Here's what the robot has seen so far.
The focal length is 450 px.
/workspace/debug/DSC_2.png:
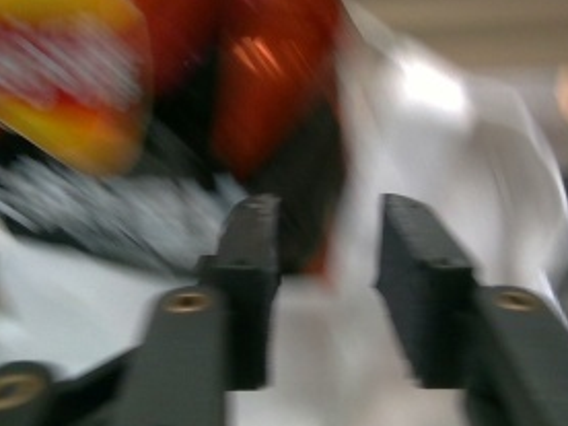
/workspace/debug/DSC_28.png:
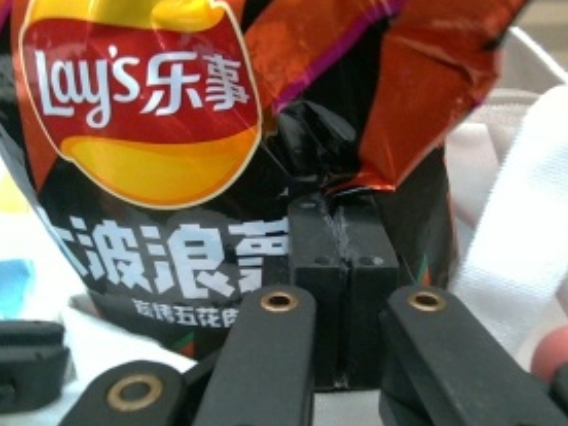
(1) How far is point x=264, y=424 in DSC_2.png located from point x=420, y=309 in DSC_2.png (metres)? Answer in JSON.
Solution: {"result_m": 0.128}
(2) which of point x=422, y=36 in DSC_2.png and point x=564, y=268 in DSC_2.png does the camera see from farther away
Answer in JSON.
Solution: {"result": "point x=422, y=36 in DSC_2.png"}
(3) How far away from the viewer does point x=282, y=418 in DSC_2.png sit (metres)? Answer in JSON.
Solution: {"result_m": 0.181}
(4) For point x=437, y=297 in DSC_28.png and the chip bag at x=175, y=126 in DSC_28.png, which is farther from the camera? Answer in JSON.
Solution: {"result": "chip bag at x=175, y=126 in DSC_28.png"}
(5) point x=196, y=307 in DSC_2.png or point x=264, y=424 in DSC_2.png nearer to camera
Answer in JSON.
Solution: {"result": "point x=196, y=307 in DSC_2.png"}
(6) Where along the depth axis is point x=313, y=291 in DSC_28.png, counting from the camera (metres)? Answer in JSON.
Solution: {"result_m": 0.083}
